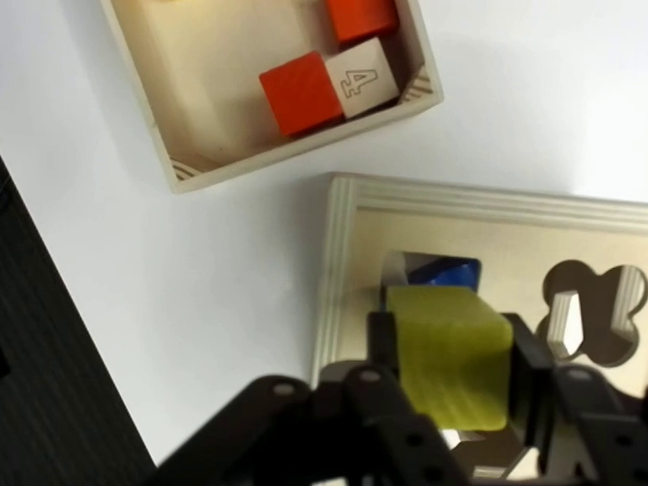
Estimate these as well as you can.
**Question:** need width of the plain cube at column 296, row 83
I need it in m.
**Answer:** Approximately 0.03 m.

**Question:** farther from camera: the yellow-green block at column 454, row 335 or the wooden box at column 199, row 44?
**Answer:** It would be the wooden box.

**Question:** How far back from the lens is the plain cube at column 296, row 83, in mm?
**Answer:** That's 256 mm.

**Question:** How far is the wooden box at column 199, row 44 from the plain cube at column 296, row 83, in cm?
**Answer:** Roughly 8 cm.

